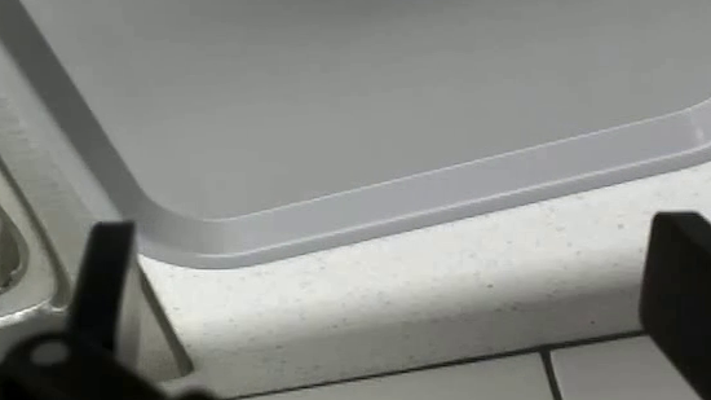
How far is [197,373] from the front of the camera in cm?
55.2

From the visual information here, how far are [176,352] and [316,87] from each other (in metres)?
0.21

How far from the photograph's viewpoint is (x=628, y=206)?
18.66 inches

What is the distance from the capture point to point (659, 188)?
46.6cm

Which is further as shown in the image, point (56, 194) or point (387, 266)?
point (387, 266)

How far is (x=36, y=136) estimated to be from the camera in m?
0.37

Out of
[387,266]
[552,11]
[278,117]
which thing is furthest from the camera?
[387,266]

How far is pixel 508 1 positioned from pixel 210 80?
0.12 metres

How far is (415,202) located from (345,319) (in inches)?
4.49

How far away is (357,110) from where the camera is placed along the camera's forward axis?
40.0 centimetres

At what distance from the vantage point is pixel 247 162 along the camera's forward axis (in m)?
0.42

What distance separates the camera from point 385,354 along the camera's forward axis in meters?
0.55

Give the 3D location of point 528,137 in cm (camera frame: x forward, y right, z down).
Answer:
(42.4, 7.3, -2.7)

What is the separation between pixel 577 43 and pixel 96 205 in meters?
0.21

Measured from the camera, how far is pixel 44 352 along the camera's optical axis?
0.356ft

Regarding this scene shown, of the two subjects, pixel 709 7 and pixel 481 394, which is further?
pixel 481 394

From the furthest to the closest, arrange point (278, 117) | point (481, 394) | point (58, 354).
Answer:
point (481, 394) > point (278, 117) > point (58, 354)

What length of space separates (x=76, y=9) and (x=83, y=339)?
25.7 centimetres

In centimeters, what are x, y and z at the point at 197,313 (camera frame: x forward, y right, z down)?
(50.7, -8.6, 6.2)

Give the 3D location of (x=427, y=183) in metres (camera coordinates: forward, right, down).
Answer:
(0.434, 0.031, -0.008)

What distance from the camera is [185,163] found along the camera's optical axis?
0.41m

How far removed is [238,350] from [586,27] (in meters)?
0.27
